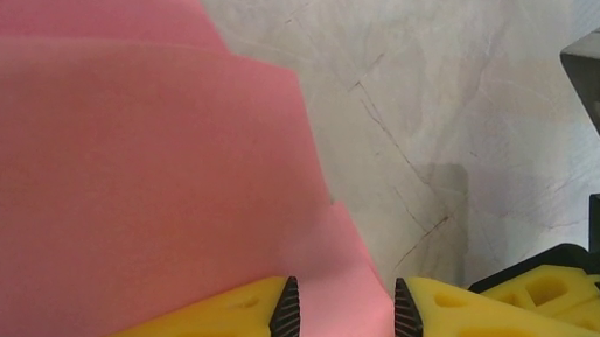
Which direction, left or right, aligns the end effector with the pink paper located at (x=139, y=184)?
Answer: left
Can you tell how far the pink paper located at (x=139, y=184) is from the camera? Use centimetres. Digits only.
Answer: 7.4
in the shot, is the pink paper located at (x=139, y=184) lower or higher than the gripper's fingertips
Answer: higher
